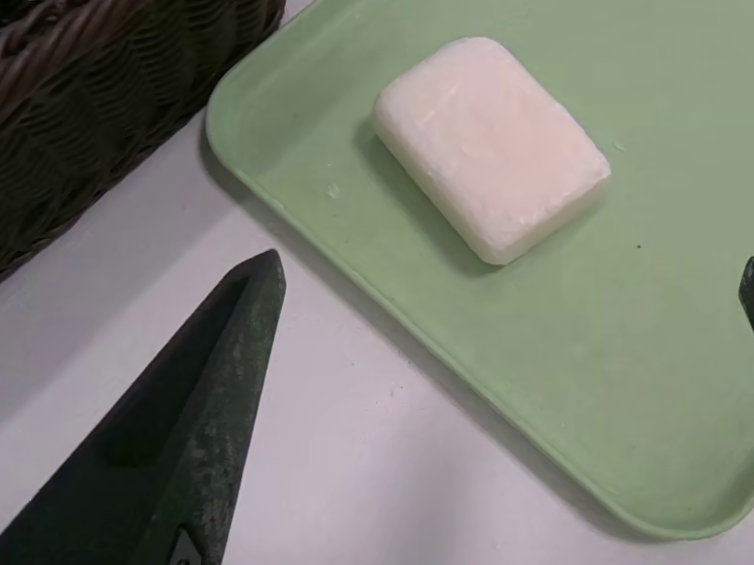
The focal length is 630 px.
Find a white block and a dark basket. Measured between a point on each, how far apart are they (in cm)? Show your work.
White block: at (492, 146), depth: about 23.8 cm
Dark basket: at (23, 112), depth: about 17.9 cm
Difference in the image plane: about 13.7 cm
Depth difference = 23.8 - 17.9 = 5.9 cm
Total distance = sqrt(difference in the image plane^2 + depth difference^2) = sqrt(13.7^2 + 5.9^2) = 14.9 cm
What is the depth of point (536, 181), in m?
0.23
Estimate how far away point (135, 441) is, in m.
0.08
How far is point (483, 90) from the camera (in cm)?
24.5
